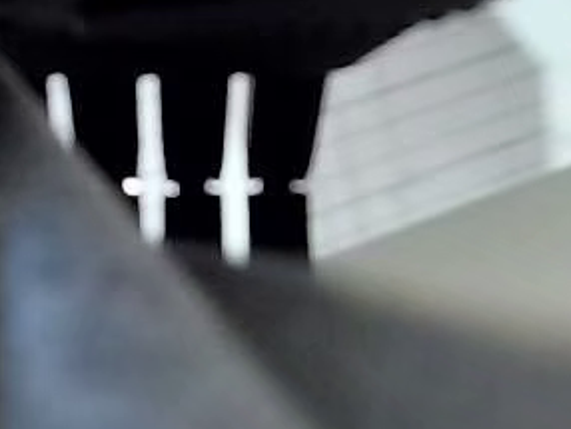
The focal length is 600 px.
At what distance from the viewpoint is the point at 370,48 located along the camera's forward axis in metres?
0.087

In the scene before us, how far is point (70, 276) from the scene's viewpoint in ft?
0.158

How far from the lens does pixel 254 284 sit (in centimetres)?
6.6

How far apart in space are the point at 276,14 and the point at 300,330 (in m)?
0.035

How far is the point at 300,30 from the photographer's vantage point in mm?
75

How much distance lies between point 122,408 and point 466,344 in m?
0.031

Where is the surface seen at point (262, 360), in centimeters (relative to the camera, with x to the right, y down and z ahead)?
(-0.2, 1.4, 5.7)

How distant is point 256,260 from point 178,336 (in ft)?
0.081

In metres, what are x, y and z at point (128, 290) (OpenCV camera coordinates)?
(-0.014, 0.007, 0.051)

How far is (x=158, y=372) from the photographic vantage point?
4.7 centimetres

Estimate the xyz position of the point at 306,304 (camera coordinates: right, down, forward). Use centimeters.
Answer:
(0.2, 0.9, 6.4)

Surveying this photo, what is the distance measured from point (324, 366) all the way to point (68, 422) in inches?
0.96

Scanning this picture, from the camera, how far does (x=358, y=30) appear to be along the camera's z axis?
80mm

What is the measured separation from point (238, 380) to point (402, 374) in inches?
0.58

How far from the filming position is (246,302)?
0.063 metres

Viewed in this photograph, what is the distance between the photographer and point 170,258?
63 millimetres

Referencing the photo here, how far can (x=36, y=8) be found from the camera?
2.39 inches
